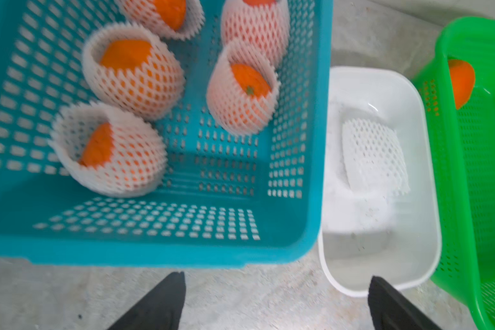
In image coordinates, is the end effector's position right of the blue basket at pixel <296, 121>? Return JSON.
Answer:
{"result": false}
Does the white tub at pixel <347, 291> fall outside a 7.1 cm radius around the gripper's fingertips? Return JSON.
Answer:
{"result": true}
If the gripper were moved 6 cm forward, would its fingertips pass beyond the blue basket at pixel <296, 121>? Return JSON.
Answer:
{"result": false}
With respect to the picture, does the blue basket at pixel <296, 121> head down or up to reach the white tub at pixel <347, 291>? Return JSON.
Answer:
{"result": "down"}
